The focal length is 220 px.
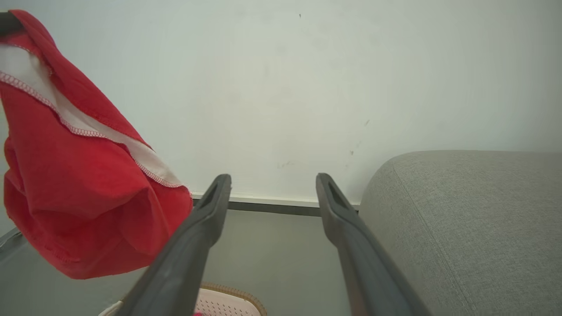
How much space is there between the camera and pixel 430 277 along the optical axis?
0.250m

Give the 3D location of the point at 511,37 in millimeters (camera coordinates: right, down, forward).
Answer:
(474, -286, 402)

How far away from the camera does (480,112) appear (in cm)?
48.9

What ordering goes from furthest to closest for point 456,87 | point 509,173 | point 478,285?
point 456,87 → point 509,173 → point 478,285

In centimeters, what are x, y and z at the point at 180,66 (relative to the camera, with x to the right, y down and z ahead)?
(-26.3, -28.7, 55.0)

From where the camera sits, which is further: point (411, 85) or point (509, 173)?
point (411, 85)

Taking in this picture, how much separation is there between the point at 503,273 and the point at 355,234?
255mm

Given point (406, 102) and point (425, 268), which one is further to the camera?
point (406, 102)

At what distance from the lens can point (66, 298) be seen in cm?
53.3

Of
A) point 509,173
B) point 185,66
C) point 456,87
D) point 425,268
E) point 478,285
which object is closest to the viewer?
point 478,285

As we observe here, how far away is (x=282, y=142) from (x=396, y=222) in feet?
1.221

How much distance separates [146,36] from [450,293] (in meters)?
0.775

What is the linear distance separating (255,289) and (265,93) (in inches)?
20.03

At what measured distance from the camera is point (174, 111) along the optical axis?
2.033 ft

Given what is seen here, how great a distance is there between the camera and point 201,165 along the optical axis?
70.8 centimetres

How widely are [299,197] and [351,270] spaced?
64.7 centimetres

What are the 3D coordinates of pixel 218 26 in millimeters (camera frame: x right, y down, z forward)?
(-147, -349, 488)

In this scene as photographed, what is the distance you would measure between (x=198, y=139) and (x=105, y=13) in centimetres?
38.4

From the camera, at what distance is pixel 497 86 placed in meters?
0.455

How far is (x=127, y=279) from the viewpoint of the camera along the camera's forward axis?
1.867ft

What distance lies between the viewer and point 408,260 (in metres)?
0.291

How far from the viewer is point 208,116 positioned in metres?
0.613

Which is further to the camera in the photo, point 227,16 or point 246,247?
point 246,247
